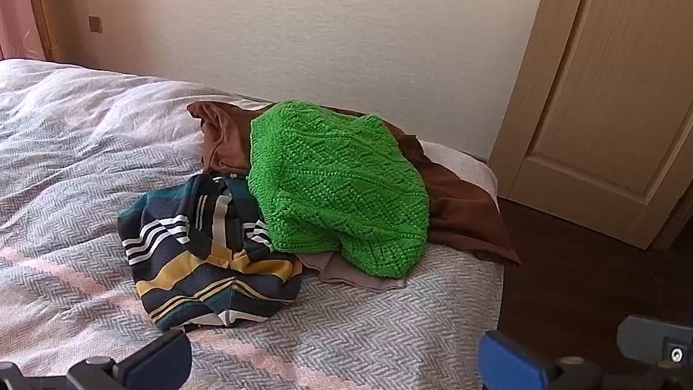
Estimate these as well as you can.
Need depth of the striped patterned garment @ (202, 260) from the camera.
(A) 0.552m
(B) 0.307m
A
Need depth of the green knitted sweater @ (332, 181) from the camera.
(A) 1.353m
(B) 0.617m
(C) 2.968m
B
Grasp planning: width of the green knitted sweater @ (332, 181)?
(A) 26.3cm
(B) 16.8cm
A
